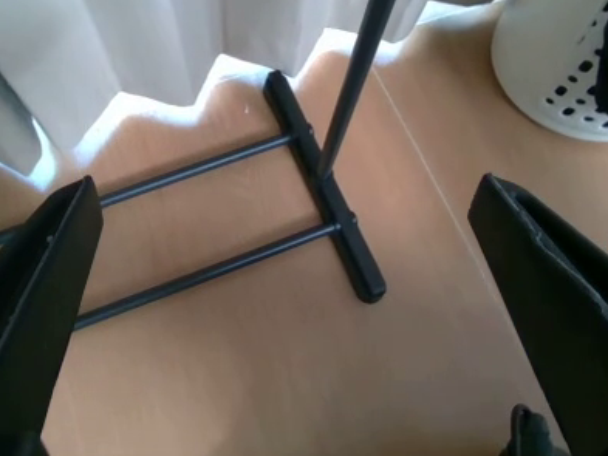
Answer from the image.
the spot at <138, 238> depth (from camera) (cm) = 76.7
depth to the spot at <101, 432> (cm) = 67.3
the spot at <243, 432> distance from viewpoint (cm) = 69.6
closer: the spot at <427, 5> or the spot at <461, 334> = spot at <461, 334>
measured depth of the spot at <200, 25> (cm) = 70.7
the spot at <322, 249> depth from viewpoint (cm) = 79.6
